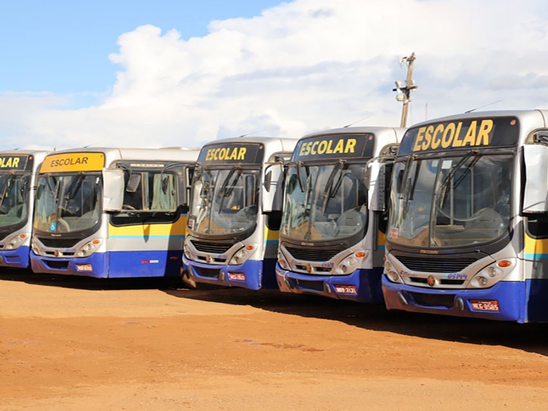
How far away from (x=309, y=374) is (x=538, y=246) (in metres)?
3.66

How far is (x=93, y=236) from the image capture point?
18.9 meters

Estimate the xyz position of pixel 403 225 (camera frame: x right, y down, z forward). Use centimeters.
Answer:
(178, 28, 1306)

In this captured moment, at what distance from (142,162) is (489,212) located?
30.7 feet

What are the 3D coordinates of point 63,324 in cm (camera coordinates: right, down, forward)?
(-308, 174, 1385)

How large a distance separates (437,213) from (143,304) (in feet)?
21.5

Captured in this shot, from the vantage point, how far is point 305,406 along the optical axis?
27.5 ft

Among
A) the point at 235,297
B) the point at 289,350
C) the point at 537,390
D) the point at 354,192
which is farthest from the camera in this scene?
the point at 235,297

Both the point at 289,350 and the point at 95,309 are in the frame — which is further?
the point at 95,309

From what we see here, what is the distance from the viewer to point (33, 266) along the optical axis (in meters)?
20.1

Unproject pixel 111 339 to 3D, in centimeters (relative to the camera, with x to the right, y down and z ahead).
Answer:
(-214, 176, 1247)

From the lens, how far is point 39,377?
9702mm

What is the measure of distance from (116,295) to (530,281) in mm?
9444

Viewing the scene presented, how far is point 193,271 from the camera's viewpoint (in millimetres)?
17537

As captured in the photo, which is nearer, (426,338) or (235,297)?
(426,338)

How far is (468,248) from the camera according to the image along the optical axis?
39.4 feet

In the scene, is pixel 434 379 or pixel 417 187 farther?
pixel 417 187

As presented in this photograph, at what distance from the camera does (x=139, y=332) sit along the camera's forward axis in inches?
516

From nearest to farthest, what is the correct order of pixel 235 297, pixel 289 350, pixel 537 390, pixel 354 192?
pixel 537 390 < pixel 289 350 < pixel 354 192 < pixel 235 297

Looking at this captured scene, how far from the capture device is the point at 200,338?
1259 centimetres

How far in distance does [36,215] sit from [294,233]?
727cm

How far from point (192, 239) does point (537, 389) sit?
9450 mm

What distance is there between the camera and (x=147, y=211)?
1939 centimetres
